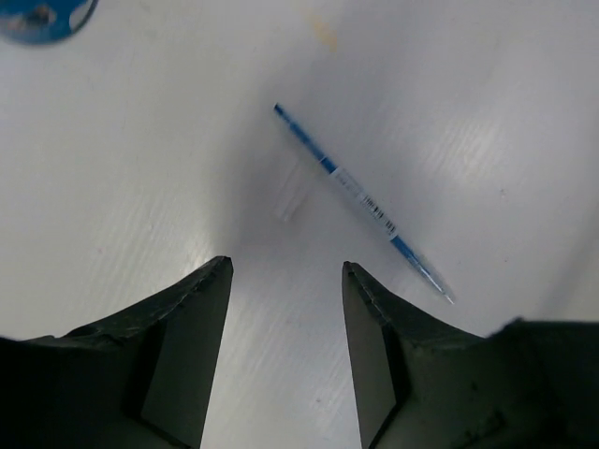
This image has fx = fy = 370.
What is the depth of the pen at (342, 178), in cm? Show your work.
Physical span: about 14.7 cm
Endpoints: (275, 105), (453, 299)
Span in pixels = sqrt((453 - 275)^2 + (299 - 105)^2) = 263 px
Depth = focal length * physical span / span in pixels = 370 * 14.7 / 263 = 20.7 cm
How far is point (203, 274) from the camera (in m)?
0.124
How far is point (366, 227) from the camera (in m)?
0.202
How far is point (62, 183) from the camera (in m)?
0.188
